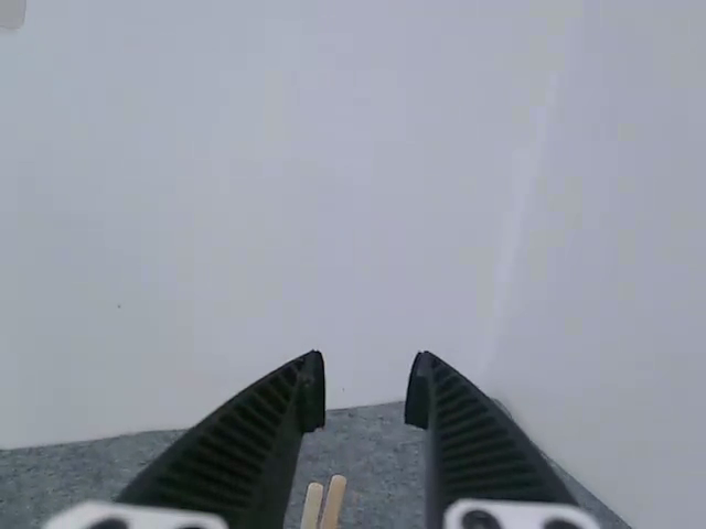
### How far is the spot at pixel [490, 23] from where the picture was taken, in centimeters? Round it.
That's 46 cm.

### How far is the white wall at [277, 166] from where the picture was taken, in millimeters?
Depth: 425 mm.

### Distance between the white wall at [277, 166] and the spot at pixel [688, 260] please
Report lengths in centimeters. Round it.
It's about 35 cm.

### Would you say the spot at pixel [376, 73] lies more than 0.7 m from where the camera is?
No

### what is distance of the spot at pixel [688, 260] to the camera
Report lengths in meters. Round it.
About 0.41 m from the camera.

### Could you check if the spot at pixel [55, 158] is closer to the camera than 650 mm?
Yes

